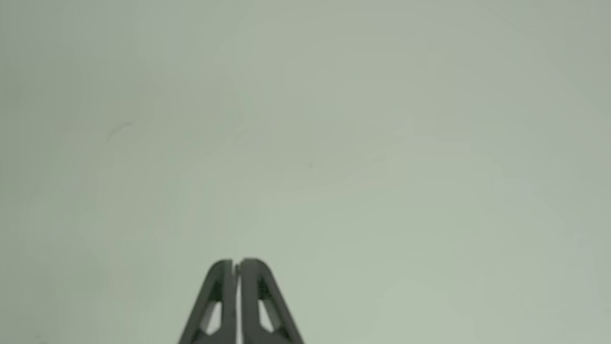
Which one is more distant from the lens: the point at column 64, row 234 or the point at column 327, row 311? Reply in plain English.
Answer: The point at column 327, row 311 lies farther out.
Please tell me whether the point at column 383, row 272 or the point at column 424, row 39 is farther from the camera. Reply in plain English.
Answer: The point at column 383, row 272 sits farther back.
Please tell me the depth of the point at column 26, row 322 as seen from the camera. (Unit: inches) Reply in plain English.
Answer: It's about 24.9 inches away.
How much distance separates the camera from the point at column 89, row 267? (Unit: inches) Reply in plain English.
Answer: Looks like 24.1 inches.
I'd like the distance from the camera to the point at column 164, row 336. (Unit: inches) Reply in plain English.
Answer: Somewhere near 26.6 inches.
